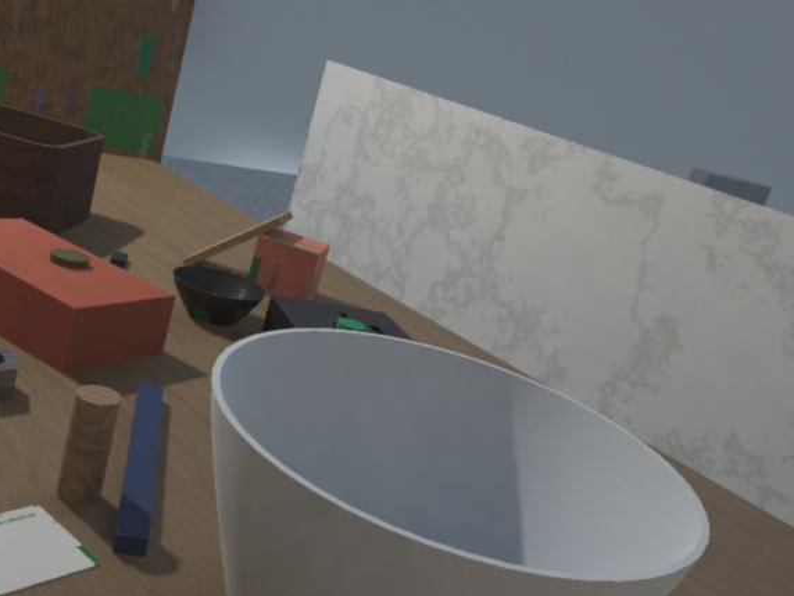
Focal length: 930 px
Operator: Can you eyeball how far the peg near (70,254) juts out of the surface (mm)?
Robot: About 6mm
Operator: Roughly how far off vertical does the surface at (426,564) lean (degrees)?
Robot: About 12°
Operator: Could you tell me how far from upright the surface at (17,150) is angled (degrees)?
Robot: About 0°
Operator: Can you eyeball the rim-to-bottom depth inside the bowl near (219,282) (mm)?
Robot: About 24mm
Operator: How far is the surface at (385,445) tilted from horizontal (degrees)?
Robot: About 73°
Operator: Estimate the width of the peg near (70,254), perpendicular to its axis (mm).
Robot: About 28mm
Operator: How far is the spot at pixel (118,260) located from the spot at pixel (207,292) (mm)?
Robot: About 96mm
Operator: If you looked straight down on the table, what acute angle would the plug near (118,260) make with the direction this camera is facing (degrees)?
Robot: About 16°
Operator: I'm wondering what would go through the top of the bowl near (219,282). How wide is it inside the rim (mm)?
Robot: About 77mm
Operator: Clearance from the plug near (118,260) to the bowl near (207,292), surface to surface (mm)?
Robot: About 78mm
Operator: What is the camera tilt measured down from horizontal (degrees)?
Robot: About 14°
